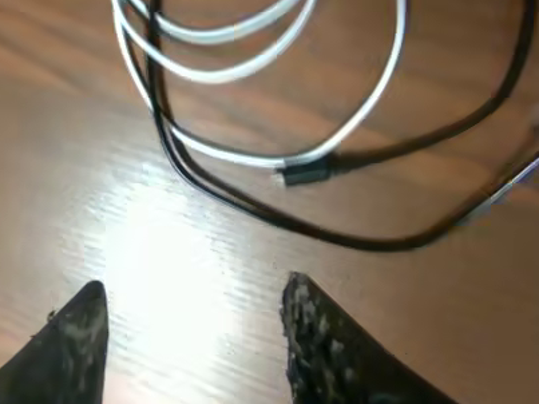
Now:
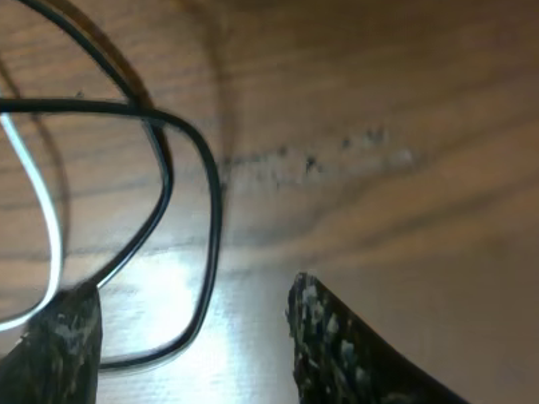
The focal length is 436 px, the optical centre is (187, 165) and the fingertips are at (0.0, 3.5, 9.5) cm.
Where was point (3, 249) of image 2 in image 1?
[296, 93]
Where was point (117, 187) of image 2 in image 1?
[442, 81]
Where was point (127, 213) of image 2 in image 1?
[436, 108]
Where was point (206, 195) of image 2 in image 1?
[526, 123]
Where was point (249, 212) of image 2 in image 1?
out of view
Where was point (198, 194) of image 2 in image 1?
[518, 117]
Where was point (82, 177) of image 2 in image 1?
[416, 58]
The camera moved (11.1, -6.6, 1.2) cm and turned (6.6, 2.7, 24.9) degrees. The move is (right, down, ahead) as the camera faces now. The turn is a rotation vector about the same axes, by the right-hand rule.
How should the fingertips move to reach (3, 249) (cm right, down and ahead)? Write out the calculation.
Same point in image 1: (296, 93)
Lens distortion: small
Without the rotation = (296, 93) rotated by (-6.6, -2.7, -24.9) degrees = (245, 109)
Disparity in x = 245 - 3 = 242 px
Pixels from centre = 245 - 187 = 58 px
Depth = (focal length × move right - pixels from centre × move ahead) / disparity = (436 × 11.1 - 58 × 1.2) / 242 = (4839.6 - 69.6) / 242 = 4770 / 242 = 19.7 cm
Right of the camera = (x - centre x) × depth / focal length = (3 - 187) × 19.7 / 436 = -8.3 cm
Down from the camera = (y - centre y) × depth / focal length = (249 - 165) × 19.7 / 436 = 3.8 cm
Offset = (right, down, depth) - fingertips = (-8.3, 3.8, 19.7) - (0.0, 3.5, 9.5) = (-8.3, 0.3, 10.2) cm
If I closed now, would that point be between the fingertips? no
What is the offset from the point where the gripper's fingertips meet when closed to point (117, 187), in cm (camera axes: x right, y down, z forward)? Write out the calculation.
Same point in image 1: (442, 81)
Lens distortion: small
Without the rotation = (442, 81) rotated by (-6.6, -2.7, -24.9) degrees = (364, 42)
Disparity in x = 364 - 117 = 247 px
Pixels from centre = 364 - 187 = 177 px
Depth = (focal length × move right - pixels from centre × move ahead) / disparity = (436 × 11.1 - 177 × 1.2) / 247 = (4839.6 - 212.4) / 247 = 4627.2 / 247 = 18.7 cm
Right of the camera = (x - centre x) × depth / focal length = (117 - 187) × 18.7 / 436 = -3.0 cm
Down from the camera = (y - centre y) × depth / focal length = (187 - 165) × 18.7 / 436 = 0.9 cm
Offset = (right, down, depth) - fingertips = (-3.0, 0.9, 18.7) - (0.0, 3.5, 9.5) = (-3.0, -2.6, 9.2) cm
If I closed now, would that point be between the fingertips? no
